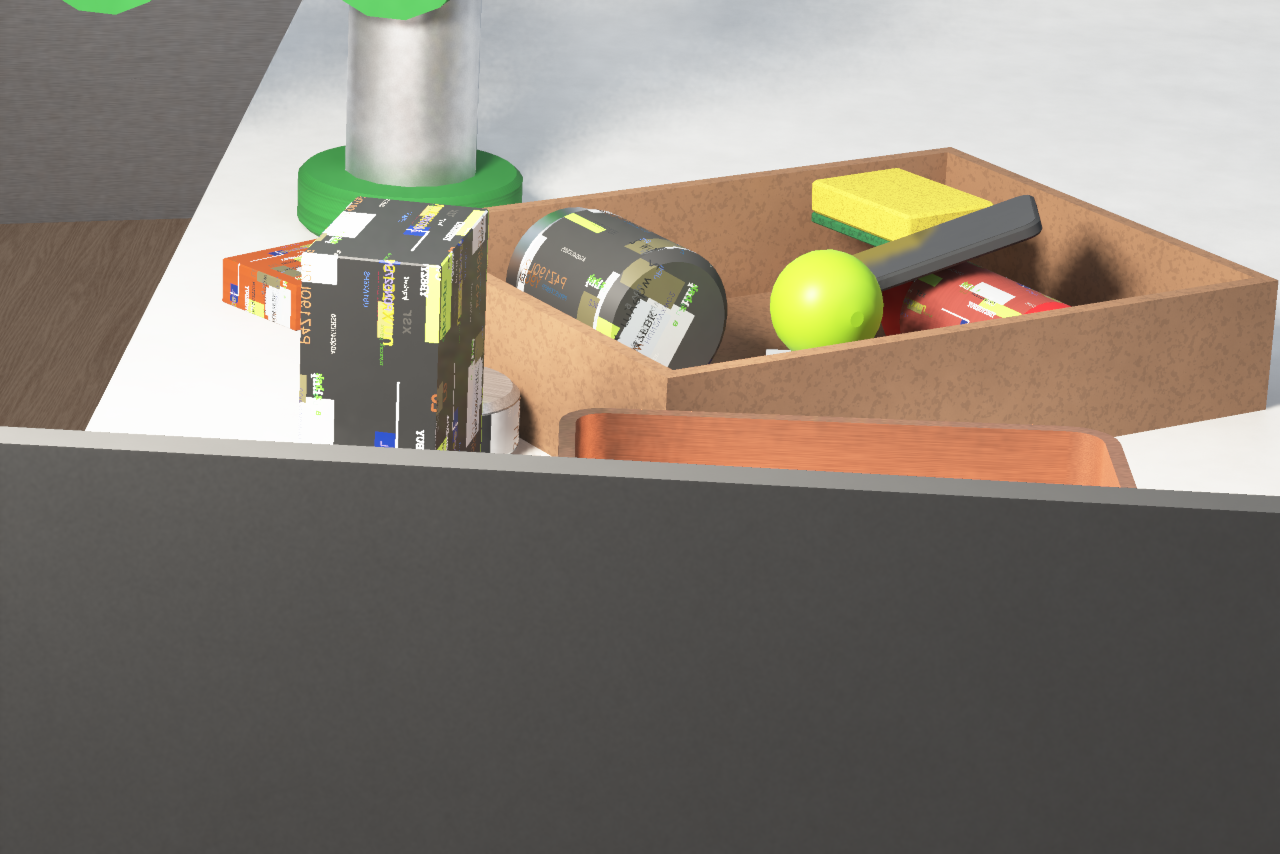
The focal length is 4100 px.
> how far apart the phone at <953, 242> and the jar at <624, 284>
0.20 m
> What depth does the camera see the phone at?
2.26 m
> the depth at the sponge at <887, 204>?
2.34 m
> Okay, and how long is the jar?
0.13 m
